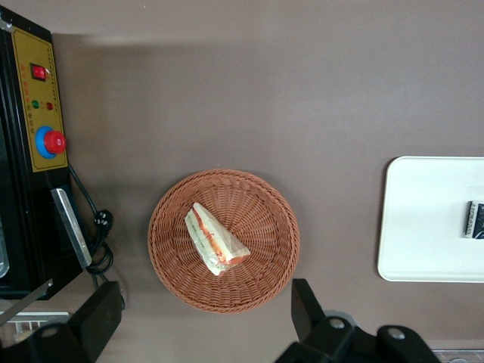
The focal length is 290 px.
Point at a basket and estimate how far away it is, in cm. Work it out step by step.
Pixel: (174, 242)
Edge pixels: (147, 241), (299, 241)
Size in the image = 299 − 147 = 152 px
Actual size ≈ 29.1 cm
Distance from the camera = focal length × actual size / size in the image = 290 × 29.1 / 152 = 55.5 cm
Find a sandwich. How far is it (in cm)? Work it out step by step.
Pixel: (215, 241)
Edge pixels: (198, 253), (223, 226)
Size in the image = √((223 − 198)² + (253 − 226)²) = 37 px
Actual size ≈ 6.7 cm
Distance from the camera = focal length × actual size / size in the image = 290 × 6.7 / 37 = 52.5 cm
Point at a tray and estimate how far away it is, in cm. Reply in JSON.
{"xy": [423, 219], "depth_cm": 60.2}
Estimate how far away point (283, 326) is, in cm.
65.4
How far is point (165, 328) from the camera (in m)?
0.661
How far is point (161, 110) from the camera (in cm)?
57.4
